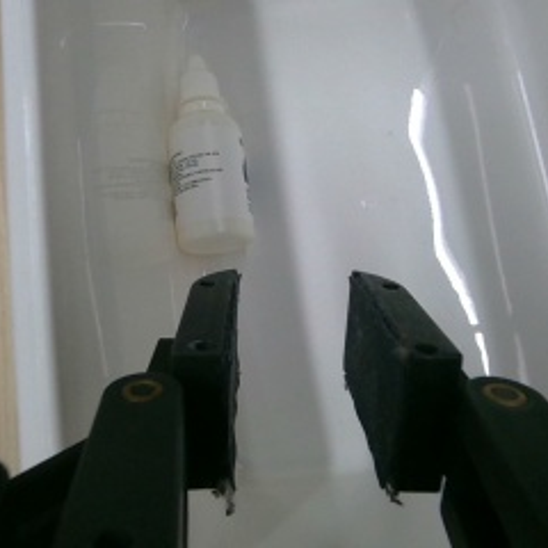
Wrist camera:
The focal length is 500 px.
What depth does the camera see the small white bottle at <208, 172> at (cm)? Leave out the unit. 19.8
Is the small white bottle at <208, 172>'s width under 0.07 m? yes
